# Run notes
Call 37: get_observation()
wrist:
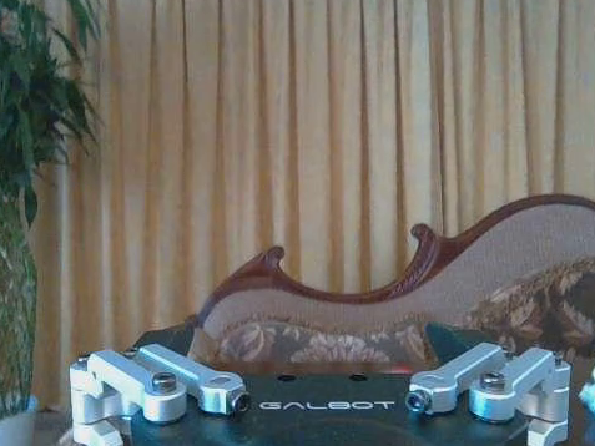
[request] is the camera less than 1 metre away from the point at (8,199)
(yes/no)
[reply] no
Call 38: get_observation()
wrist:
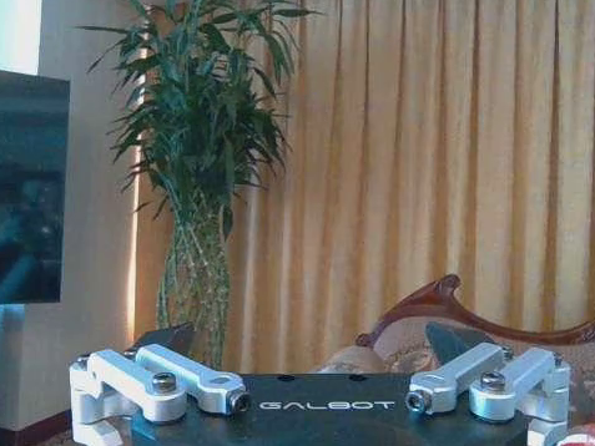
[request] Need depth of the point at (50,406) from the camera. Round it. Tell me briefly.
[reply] The camera is 2.3 metres from the point at (50,406).
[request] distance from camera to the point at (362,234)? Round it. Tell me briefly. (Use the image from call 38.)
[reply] Estimated at 2.5 metres.
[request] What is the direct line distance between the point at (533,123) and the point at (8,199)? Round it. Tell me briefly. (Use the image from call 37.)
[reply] Best guess: 2.3 metres.
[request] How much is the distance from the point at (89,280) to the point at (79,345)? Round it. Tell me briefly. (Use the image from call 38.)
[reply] I get 0.3 metres.
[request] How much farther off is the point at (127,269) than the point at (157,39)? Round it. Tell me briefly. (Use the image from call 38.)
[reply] By about 0.9 metres.
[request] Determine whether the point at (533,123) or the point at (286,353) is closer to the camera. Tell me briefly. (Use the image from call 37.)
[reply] The point at (286,353), it seems.
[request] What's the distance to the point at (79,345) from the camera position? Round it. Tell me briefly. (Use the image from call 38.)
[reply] That's 2.4 metres.
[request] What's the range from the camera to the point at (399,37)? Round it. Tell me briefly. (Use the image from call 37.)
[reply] 2.3 metres.
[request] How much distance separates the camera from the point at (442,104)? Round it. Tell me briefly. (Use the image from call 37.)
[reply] Around 2.4 metres.
